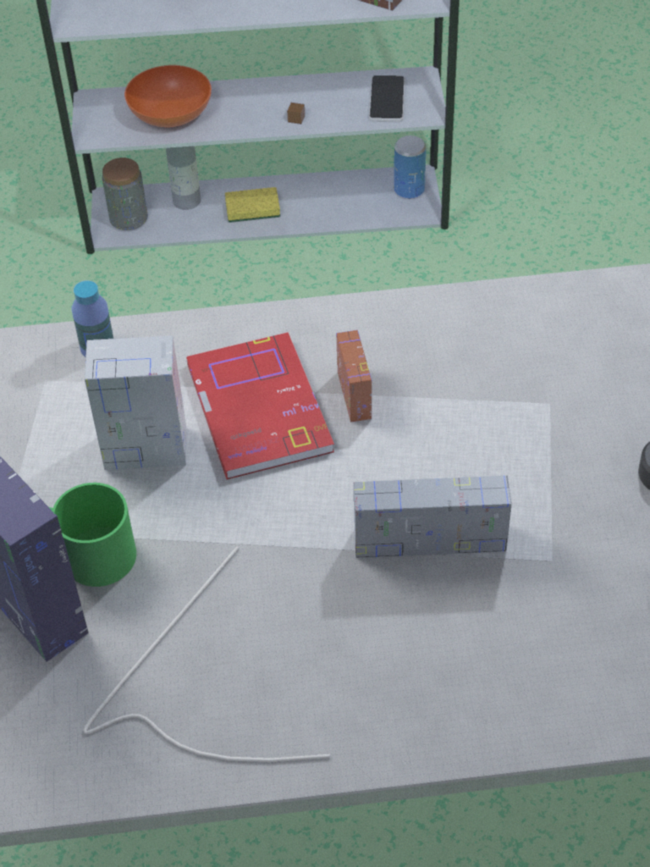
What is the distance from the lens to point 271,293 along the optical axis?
3018 mm

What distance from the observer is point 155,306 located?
3.00 metres

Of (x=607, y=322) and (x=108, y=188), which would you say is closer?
(x=607, y=322)

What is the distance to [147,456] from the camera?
178.7 centimetres

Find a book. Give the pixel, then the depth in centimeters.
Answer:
[259, 405], 184.0 centimeters

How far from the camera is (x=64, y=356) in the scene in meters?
1.93

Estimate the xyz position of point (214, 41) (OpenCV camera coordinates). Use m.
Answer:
(-0.264, -0.934, 3.578)

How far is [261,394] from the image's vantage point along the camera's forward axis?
6.076 feet

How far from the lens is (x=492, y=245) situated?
3093 millimetres

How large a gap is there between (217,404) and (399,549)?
310mm

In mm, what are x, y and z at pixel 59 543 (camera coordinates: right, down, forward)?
(-269, 111, 1519)

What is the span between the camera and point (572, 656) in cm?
161.7

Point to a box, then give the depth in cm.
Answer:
(432, 516), 165.3 cm

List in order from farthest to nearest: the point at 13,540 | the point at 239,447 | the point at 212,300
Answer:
the point at 212,300 > the point at 239,447 > the point at 13,540

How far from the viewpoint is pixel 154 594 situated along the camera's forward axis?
1684 millimetres

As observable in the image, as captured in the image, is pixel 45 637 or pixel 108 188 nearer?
pixel 45 637

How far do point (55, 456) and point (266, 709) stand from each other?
44.0 centimetres

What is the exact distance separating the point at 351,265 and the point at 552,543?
1.45 meters

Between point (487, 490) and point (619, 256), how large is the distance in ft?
5.01
